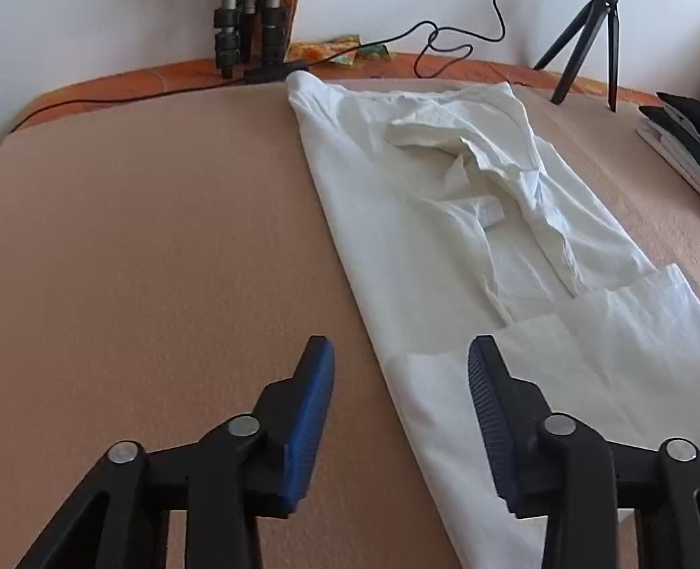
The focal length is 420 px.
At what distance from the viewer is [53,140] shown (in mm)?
311

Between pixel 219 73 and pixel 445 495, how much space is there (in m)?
0.446

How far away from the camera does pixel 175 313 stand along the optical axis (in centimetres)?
21.7

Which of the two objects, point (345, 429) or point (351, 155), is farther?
point (351, 155)

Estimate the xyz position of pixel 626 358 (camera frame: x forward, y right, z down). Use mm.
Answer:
(203, 160, 48)

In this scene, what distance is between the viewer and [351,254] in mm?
246

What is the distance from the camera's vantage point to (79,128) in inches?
12.80

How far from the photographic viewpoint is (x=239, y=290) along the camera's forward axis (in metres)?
0.230

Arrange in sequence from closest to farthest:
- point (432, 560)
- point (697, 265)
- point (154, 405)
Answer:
point (432, 560) → point (154, 405) → point (697, 265)

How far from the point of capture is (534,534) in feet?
0.491

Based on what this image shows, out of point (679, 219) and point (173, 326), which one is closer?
point (173, 326)

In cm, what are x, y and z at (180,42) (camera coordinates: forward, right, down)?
(40.4, -21.2, -27.8)

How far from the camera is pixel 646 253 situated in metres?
0.280

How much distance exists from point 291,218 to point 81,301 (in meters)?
0.147

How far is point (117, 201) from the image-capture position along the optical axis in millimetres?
267

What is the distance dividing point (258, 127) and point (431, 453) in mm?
287

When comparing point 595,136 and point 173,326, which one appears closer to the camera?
point 173,326

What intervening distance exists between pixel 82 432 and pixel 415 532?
165mm

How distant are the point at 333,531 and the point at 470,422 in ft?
0.269

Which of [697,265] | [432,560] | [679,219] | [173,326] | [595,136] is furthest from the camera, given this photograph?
[595,136]

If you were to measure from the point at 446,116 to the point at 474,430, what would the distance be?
0.867 ft

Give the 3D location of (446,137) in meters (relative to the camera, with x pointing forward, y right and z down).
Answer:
(0.298, 0.073, -0.112)

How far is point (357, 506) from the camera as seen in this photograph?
16.4 cm
